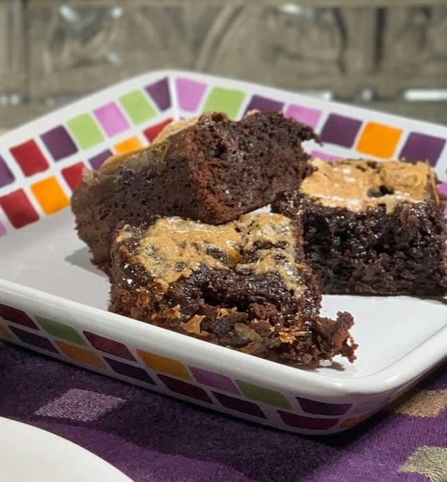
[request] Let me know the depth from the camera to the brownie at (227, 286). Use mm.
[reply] 376
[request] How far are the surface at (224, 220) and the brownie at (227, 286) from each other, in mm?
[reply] 39
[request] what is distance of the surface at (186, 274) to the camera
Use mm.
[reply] 378
